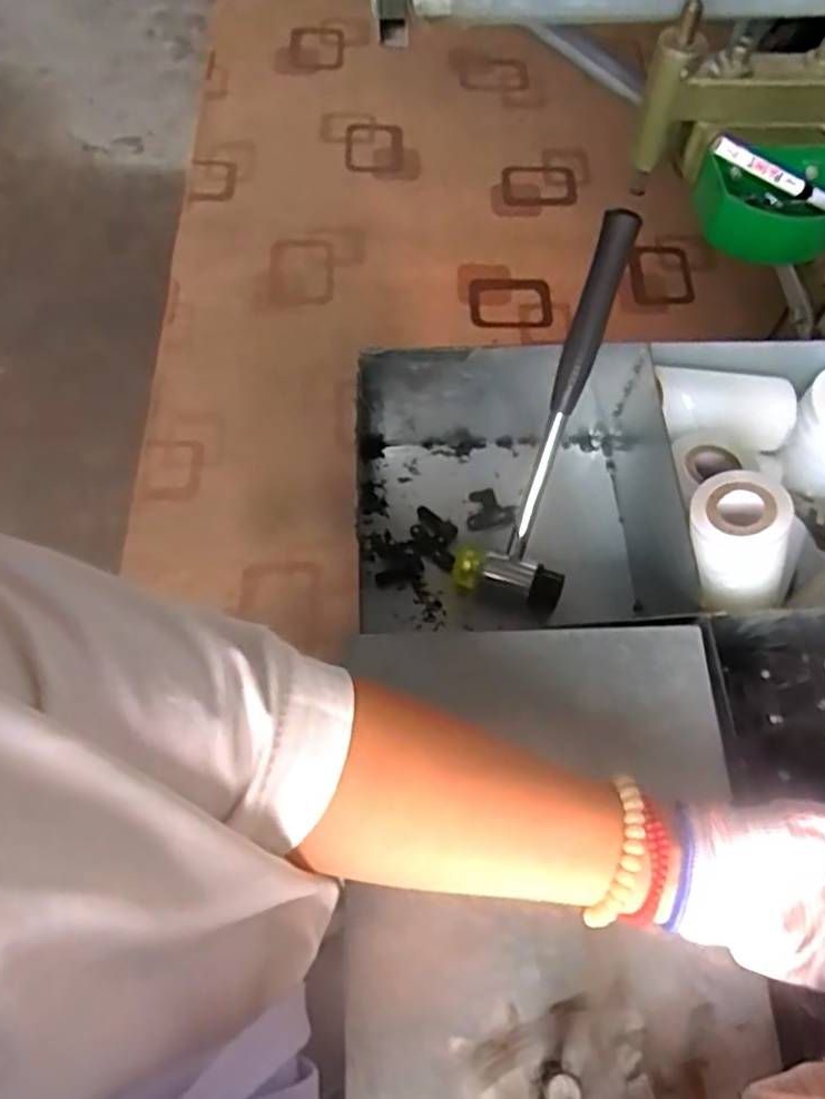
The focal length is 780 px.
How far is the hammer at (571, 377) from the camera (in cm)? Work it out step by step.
Edge pixels: (617, 208), (530, 614)
Actual size across the view: about 28.7 cm
Size in the image = sqrt((617 - 530)^2 + (614 - 208)^2) = 415 px
Distance = focal length * actual size / size in the image = 780 * 28.7 / 415 = 53.9 cm
